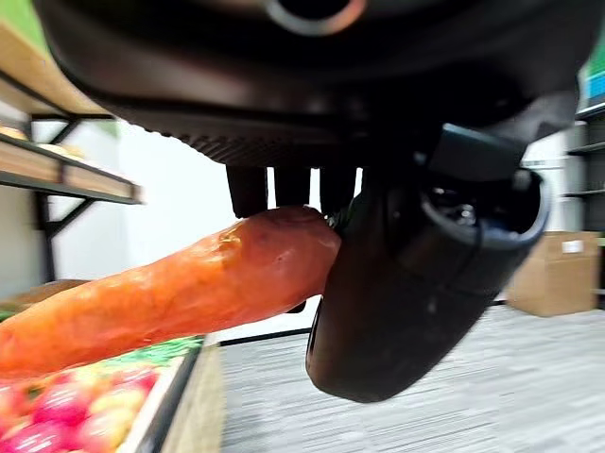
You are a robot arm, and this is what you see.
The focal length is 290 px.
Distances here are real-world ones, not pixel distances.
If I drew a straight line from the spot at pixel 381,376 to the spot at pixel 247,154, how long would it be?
about 69 millimeters
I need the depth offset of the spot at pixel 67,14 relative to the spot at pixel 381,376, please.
about -38 millimeters
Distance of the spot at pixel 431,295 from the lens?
about 61 millimeters
